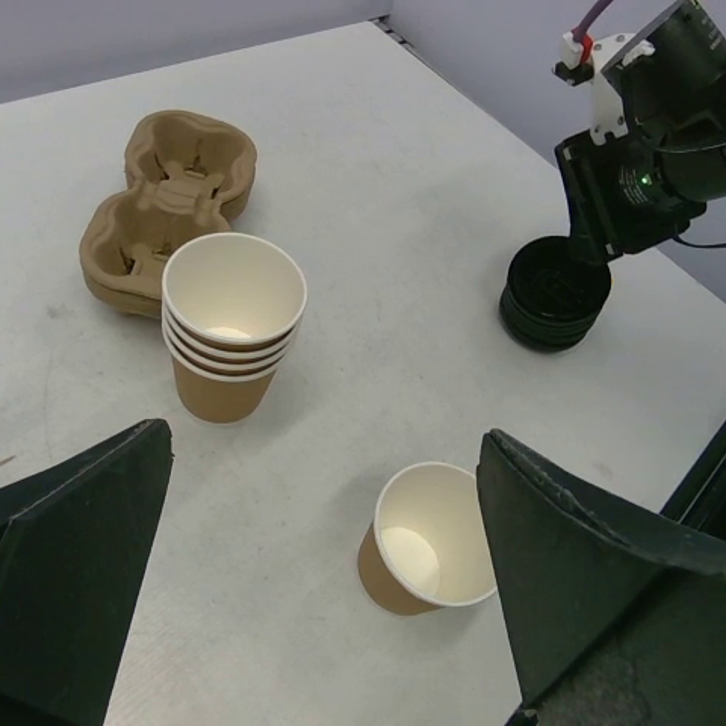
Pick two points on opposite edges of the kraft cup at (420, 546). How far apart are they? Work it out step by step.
Real span ≈ 8.3 cm
Edge pixels: (405, 469), (433, 609)
Apparent span = √((433 − 405)² + (609 − 469)²) = 143 px
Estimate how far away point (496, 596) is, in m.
0.43
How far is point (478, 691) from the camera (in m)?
0.39
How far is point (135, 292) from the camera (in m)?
0.42
